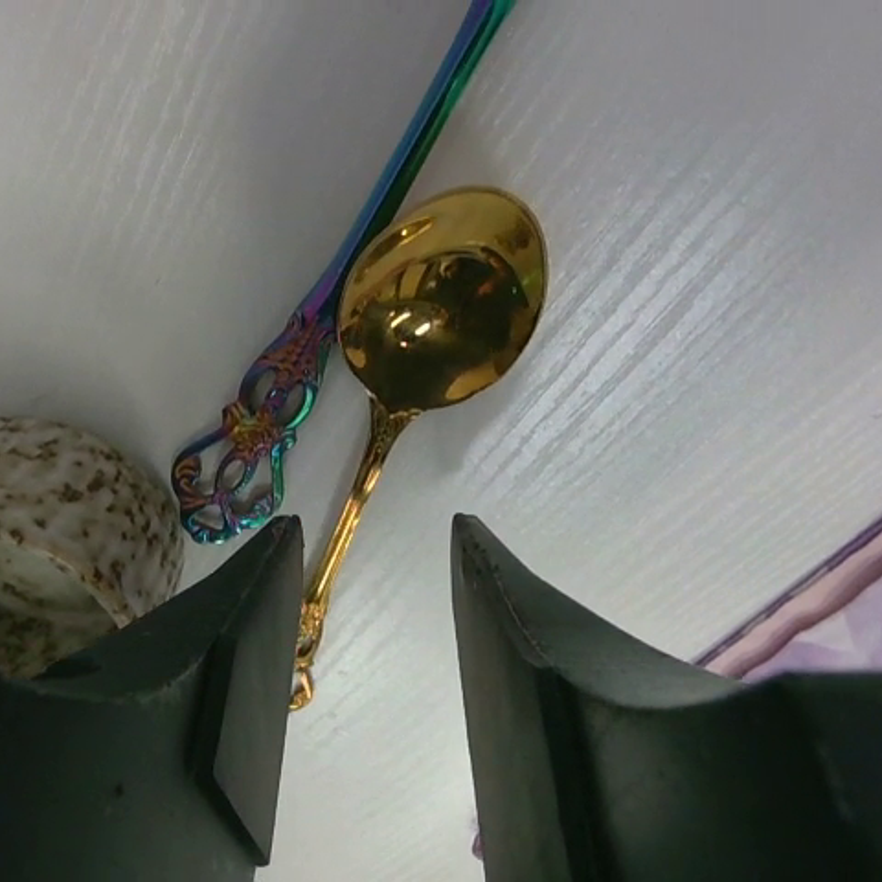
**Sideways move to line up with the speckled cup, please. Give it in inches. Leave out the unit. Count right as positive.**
-2.4

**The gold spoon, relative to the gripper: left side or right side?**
right

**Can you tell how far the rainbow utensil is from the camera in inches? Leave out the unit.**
6.5

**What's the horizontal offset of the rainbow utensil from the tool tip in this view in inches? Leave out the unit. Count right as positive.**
-1.3

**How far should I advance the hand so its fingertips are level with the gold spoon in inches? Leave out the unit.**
0.6

